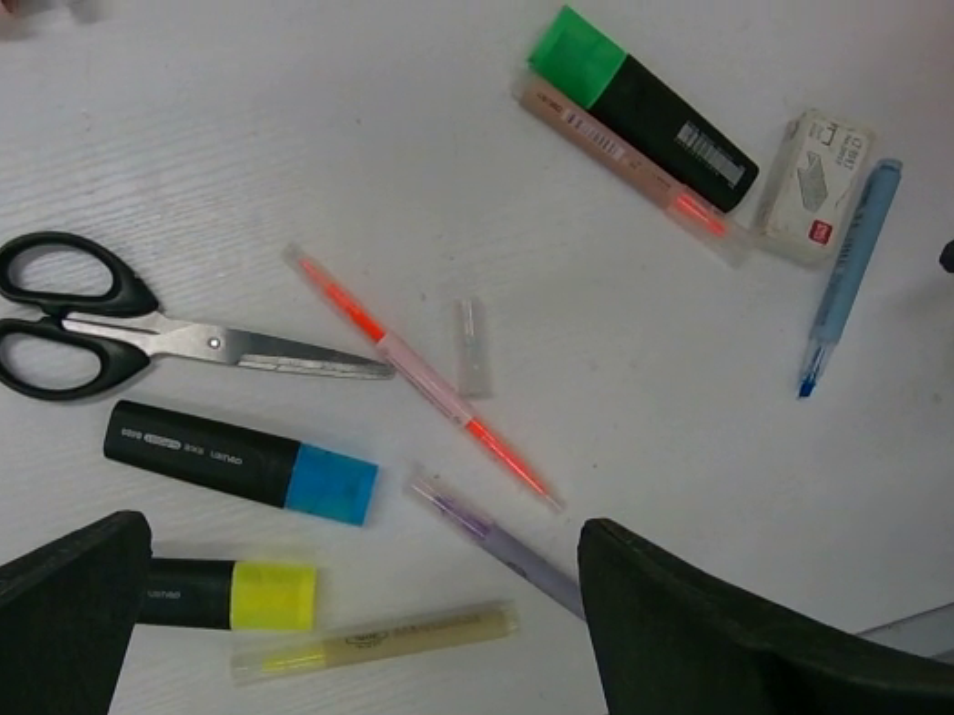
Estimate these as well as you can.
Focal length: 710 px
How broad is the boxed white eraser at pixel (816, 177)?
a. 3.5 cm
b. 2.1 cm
a
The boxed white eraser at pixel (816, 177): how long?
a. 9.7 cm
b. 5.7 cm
b
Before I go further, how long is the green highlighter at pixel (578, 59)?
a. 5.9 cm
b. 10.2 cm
b
